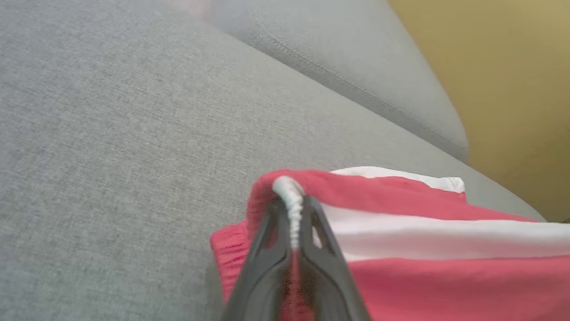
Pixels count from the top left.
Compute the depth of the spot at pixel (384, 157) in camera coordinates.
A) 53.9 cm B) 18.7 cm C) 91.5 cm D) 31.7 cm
D

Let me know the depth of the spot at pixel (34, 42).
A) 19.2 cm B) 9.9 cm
A

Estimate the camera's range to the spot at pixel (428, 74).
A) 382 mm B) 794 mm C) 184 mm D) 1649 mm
B

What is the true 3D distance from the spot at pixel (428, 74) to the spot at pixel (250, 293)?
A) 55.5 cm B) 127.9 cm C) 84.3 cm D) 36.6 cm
C

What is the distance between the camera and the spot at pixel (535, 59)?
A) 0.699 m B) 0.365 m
A

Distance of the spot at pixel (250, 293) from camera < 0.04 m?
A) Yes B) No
B

